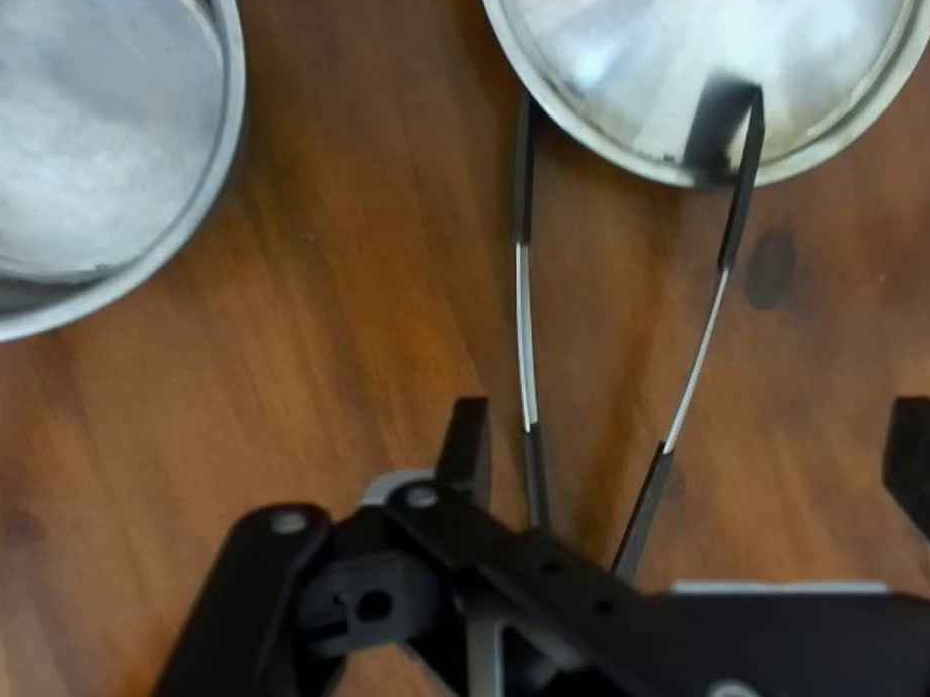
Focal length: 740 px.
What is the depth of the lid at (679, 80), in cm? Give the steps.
Actual size ≈ 15.7 cm
Endpoints: (520, 80), (906, 80)
Size in pixels = 906 - 520 = 386 px
Distance from the camera = focal length · actual size / size in pixels = 740 · 15.7 / 386 = 30.1 cm
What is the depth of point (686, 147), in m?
0.288
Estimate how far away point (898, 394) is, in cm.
35.2
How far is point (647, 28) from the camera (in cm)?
27.4
